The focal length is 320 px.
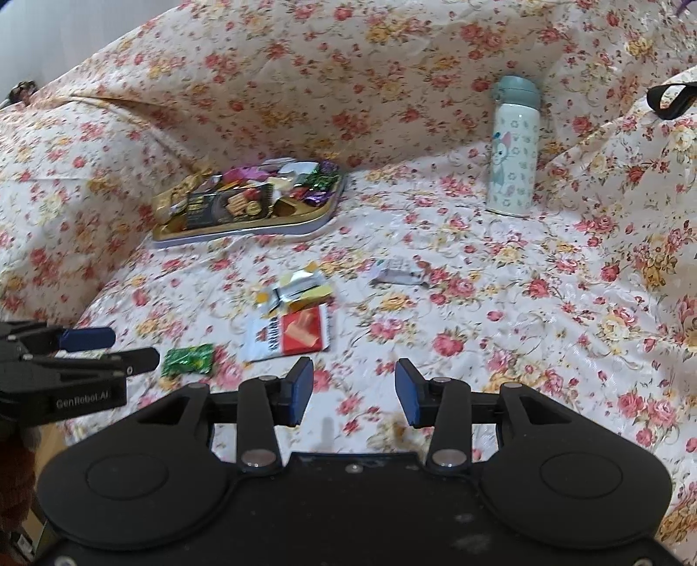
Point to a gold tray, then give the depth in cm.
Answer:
[174,230], 43.9 cm

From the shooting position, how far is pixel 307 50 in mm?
364

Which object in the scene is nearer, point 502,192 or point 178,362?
point 178,362

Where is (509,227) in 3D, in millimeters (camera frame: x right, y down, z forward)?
(187, -70, 364)

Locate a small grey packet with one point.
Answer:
(396,275)

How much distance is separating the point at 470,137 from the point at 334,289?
326 mm

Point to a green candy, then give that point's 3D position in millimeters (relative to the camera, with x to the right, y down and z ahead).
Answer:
(188, 360), at (-153, 69, 264)

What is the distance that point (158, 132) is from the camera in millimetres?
478

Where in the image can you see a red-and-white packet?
(290, 335)

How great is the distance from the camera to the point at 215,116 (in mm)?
475

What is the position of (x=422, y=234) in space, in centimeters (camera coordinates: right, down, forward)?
(7.8, -6.0, 37.6)

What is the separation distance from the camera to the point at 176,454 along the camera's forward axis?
51 mm

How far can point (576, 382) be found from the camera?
20.8cm

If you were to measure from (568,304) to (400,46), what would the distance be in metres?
0.37

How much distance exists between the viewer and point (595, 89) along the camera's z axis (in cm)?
27.4

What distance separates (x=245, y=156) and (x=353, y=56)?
28.4 cm

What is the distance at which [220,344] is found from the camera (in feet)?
0.97

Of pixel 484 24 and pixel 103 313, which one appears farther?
pixel 103 313

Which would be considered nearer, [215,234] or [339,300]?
[339,300]

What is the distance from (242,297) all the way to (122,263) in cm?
33.2

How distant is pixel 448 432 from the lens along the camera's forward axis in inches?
2.55

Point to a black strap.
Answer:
(671,100)

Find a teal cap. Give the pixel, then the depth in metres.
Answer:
(518, 92), 0.327 metres
